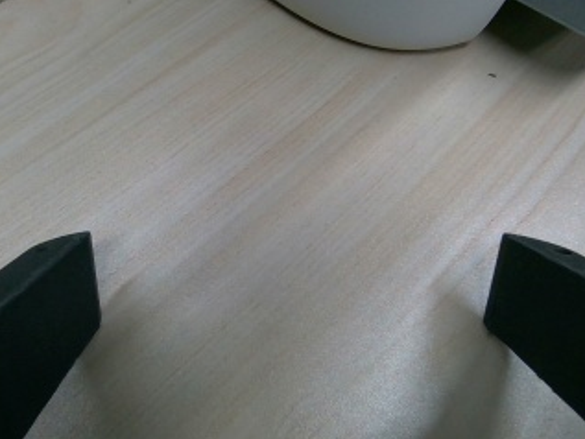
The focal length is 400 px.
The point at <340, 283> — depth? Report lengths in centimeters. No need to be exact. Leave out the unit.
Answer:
10
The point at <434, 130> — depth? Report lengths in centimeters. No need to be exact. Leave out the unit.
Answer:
13
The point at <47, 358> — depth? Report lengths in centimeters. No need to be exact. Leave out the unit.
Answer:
6
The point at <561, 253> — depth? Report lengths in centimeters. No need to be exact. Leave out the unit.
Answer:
8
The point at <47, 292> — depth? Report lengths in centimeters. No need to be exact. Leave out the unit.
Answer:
6
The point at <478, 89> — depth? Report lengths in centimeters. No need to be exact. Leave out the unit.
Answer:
14
